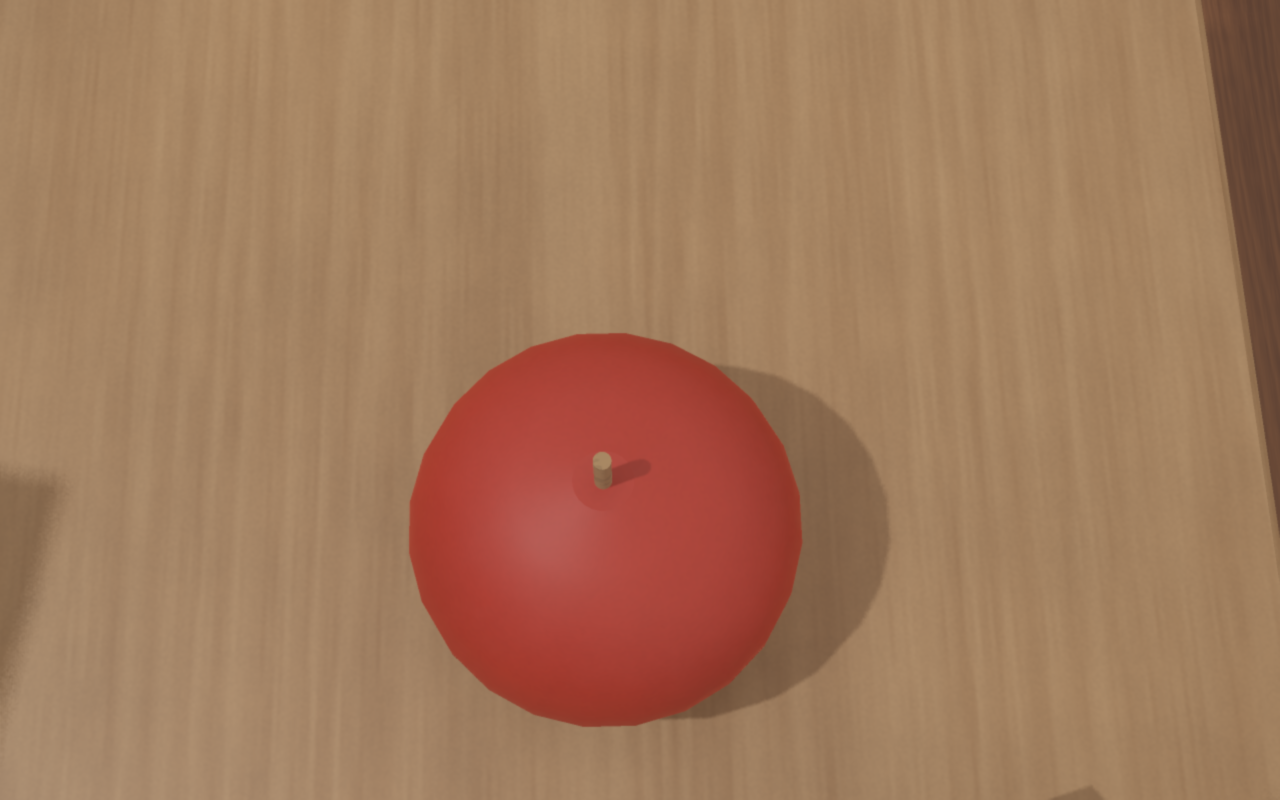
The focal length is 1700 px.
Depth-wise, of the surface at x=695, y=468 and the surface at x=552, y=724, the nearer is the surface at x=695, y=468.
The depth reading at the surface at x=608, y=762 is 11.1 in.
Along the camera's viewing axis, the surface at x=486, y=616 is 9.6 in out.
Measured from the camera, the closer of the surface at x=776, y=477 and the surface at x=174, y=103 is the surface at x=776, y=477.
